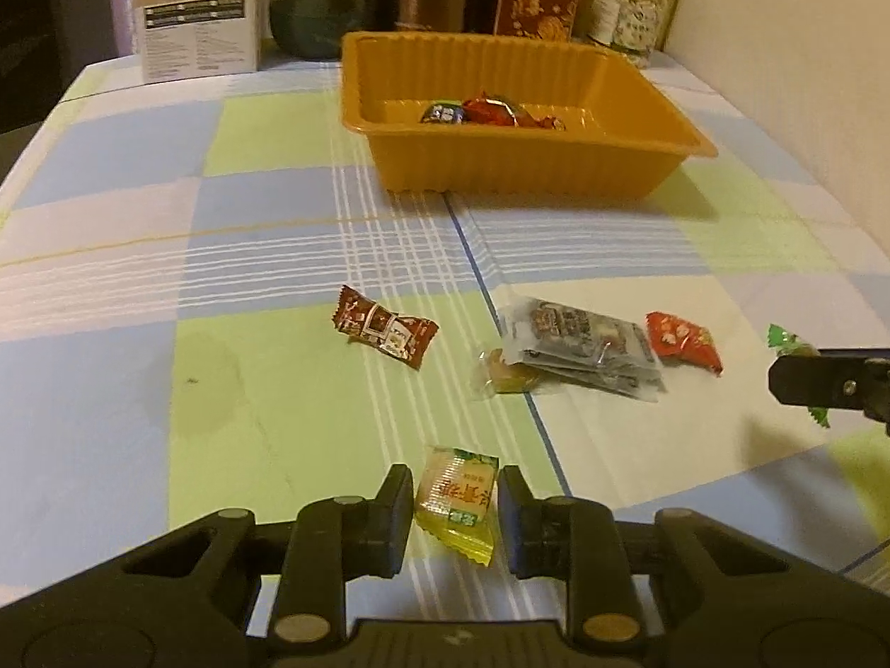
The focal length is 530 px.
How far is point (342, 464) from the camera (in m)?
0.224
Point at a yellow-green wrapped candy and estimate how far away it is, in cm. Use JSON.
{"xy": [455, 499], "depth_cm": 15.1}
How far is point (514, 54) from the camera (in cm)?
44.5
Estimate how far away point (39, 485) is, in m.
0.185
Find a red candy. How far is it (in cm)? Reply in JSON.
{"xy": [683, 340], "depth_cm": 27.4}
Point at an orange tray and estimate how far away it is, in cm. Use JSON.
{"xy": [649, 112], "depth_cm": 40.7}
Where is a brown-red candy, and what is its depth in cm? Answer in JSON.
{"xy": [383, 323], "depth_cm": 26.7}
